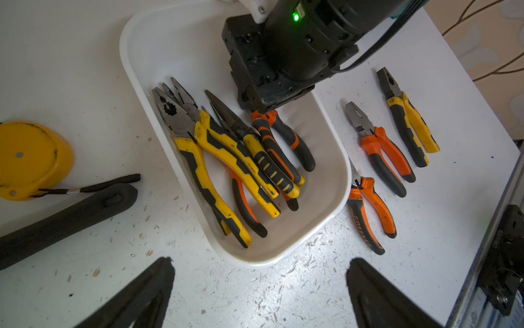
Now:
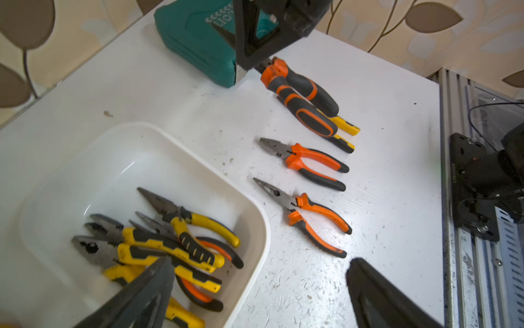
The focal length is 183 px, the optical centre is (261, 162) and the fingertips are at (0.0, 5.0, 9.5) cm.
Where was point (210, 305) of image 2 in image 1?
[257, 227]
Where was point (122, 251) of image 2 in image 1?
[199, 129]
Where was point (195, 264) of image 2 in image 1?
[261, 182]
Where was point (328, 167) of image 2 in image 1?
[396, 168]
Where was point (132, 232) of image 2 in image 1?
[209, 118]
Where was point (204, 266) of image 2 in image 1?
[270, 189]
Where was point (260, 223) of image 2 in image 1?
[337, 177]
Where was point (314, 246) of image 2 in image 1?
[357, 229]
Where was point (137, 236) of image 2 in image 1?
[212, 125]
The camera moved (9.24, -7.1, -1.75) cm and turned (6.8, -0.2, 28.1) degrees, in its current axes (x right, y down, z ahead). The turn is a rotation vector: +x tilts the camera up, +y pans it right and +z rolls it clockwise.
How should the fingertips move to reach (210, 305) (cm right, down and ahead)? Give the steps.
In image 1: (257, 227)
Lens distortion: small
With the camera's turn undone = (257, 227) rotated by (-6.8, 0.2, -28.1) degrees = (295, 245)
Shift in x = 295 - 210 = 85 px
Pixels from centre = 295 - 261 = 34 px
Depth = (focal length × move right - pixels from centre × move ahead) / shift = (183 × 9.24 - 34 × (-1.75)) / 85 = (1690.92 - (-59.5)) / 85 = 1750.42 / 85 = 20.6 cm
Right of the camera ≈ -5.7 cm
Down from the camera ≈ 15.2 cm
Offset = (right, down, depth) - fingertips = (-5.7, 15.2, 20.6) - (0.0, 5.0, 9.5) = (-5.7, 10.2, 11.1) cm
Between the fingers? no
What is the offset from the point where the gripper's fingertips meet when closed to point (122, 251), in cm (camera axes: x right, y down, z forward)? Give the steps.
In image 1: (199, 129)
Lens distortion: small
With the camera's turn undone = (199, 129) rotated by (-6.8, 0.2, -28.1) degrees = (197, 183)
Shift in x = 197 - 122 = 75 px
Pixels from centre = 197 - 261 = -64 px
Depth = (focal length × move right - pixels from centre × move ahead) / shift = (183 × 9.24 - (-64) × (-1.75)) / 75 = (1690.92 - 112) / 75 = 1578.92 / 75 = 21.1 cm
Right of the camera ≈ -16.1 cm
Down from the camera ≈ 9.6 cm
Offset = (right, down, depth) - fingertips = (-16.1, 9.6, 21.1) - (0.0, 5.0, 9.5) = (-16.1, 4.6, 11.6) cm
Between the fingers? no
